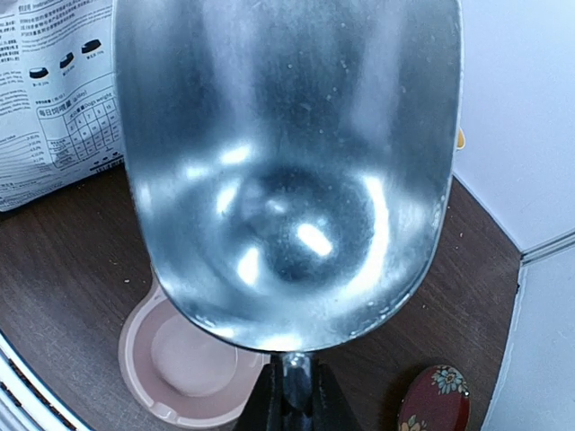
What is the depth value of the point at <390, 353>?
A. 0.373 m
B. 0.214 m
A. 0.373 m

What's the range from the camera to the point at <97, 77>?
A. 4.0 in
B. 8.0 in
B. 8.0 in

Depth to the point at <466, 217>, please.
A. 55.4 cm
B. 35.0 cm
A. 55.4 cm

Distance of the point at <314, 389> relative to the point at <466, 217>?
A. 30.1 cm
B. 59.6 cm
B. 59.6 cm

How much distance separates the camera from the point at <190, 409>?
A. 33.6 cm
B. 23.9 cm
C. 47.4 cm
B. 23.9 cm

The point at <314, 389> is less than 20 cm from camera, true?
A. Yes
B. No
A. Yes

